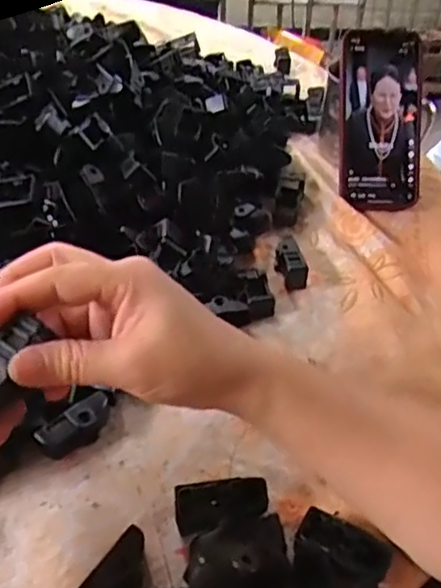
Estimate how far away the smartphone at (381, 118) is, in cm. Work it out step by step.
Edges: (381, 29), (379, 210)
Actual size parallel to the image plane ≈ 16.2 cm
Apparent size = √((381 - 379)² + (210 - 29)²) = 181 px
Focal length ≈ 620 px
Distance = focal length · actual size / apparent size = 620 · 16.2 / 181 = 55.5 cm
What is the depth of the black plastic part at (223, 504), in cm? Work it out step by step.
Edges: (175, 512), (268, 499)
Actual size parallel to the image plane ≈ 5.1 cm
Apparent size = √((268 - 175)² + (512 - 499)²) = 94 px
Distance = focal length · actual size / apparent size = 620 · 5.1 / 94 = 33.6 cm
